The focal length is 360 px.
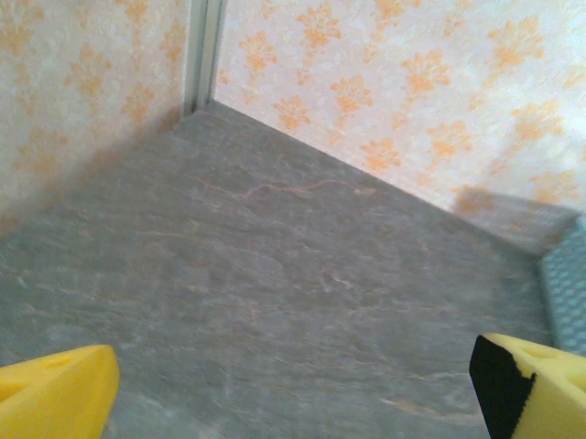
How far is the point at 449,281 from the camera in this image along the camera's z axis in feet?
1.40

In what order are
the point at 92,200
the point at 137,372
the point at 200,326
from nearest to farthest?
the point at 137,372 → the point at 200,326 → the point at 92,200

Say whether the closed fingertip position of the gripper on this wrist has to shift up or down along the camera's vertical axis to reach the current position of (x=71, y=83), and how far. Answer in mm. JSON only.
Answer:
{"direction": "up", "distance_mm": 167}

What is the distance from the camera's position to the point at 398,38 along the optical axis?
42.4cm

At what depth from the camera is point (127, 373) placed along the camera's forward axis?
26.6 centimetres

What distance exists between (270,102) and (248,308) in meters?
0.33

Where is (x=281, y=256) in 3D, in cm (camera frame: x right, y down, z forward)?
(-0.7, 3.9, 38.4)

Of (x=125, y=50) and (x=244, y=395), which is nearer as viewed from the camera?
(x=244, y=395)

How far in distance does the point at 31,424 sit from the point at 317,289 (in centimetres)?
31.2

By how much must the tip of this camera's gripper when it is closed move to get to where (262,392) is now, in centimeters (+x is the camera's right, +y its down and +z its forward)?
(-2.2, 10.2, 18.9)

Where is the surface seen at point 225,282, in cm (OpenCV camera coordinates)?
(-6.0, 5.9, 34.4)

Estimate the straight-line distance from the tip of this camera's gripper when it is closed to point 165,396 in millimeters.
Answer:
215

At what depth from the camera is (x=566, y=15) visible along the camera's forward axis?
35.7 cm

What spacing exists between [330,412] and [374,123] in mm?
364

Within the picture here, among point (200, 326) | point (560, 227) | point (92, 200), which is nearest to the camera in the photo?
point (200, 326)

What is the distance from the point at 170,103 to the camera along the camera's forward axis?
0.52 m

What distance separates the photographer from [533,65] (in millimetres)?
390

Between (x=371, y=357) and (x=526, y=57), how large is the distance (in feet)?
1.18

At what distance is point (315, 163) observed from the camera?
1.711ft

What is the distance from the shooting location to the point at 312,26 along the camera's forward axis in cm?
45.2

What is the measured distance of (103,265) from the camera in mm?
321

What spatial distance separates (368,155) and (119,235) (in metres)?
0.35

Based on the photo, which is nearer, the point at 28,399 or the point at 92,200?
the point at 28,399

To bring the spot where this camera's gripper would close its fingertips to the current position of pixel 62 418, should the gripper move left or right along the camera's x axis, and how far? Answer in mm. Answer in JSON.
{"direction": "left", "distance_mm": 48}

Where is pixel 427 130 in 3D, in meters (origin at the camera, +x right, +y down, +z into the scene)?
(0.183, -0.119, 0.473)

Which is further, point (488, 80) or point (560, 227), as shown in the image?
point (560, 227)

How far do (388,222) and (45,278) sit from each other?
379 mm
